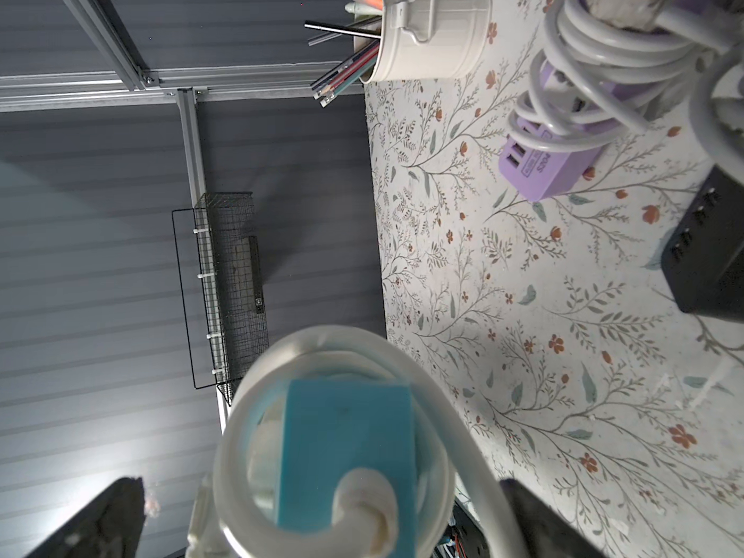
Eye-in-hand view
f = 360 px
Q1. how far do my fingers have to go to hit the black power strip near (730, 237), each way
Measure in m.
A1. right 0.181 m, up 0.038 m, forward 0.091 m

